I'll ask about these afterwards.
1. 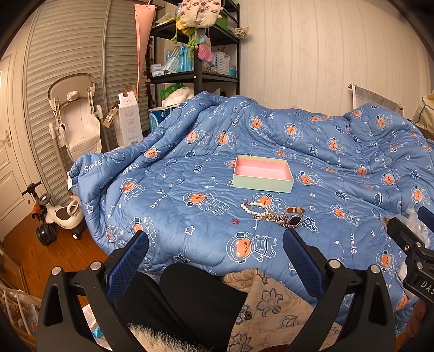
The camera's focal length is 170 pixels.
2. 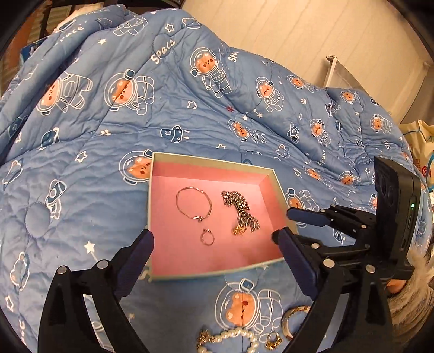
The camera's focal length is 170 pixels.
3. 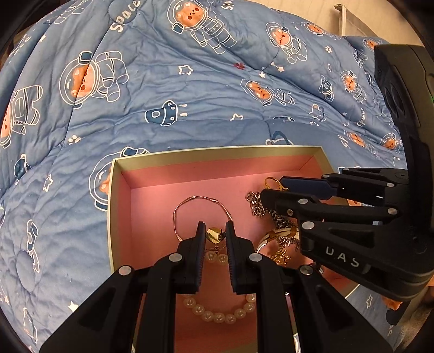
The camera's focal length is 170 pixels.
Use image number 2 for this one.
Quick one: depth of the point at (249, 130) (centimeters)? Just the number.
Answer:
42.7
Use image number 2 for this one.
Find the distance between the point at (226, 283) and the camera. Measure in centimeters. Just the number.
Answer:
18.1
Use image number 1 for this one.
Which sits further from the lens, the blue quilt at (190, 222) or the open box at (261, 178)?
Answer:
open box
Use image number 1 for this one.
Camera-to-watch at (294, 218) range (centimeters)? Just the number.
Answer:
38.7
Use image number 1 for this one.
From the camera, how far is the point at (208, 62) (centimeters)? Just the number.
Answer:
105.0
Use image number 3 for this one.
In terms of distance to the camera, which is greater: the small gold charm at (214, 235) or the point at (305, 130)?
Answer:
point at (305, 130)
